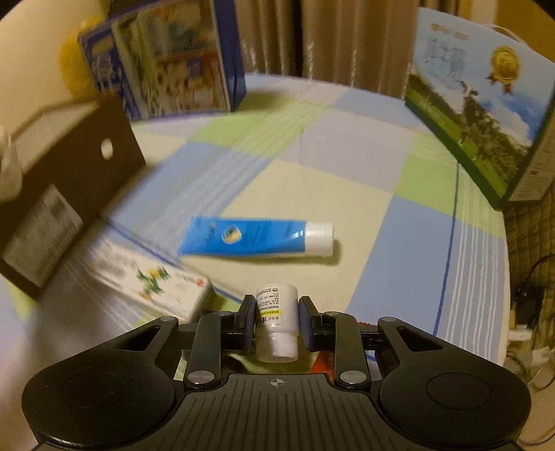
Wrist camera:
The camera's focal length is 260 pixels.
**what depth is point (373, 153) at
[1] 0.17 m
[2] 0.31 m
[3] 0.09 m
[4] 0.57 m**
2

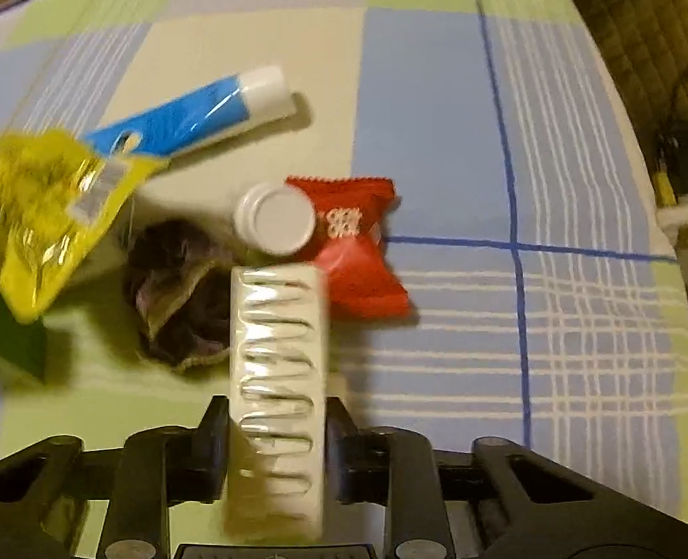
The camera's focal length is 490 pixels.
**what depth is point (382, 323) at
[1] 0.20 m
[2] 0.94 m
[3] 0.43 m**
1

